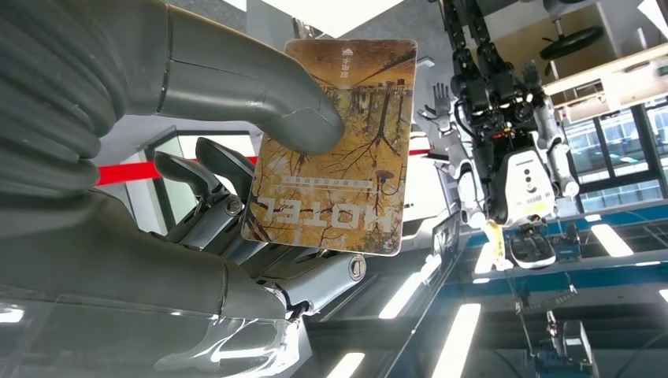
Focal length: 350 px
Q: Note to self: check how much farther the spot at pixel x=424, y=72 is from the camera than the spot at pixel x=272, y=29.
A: 2.35 metres
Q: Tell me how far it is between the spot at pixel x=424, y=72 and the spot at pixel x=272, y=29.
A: 2.74 metres
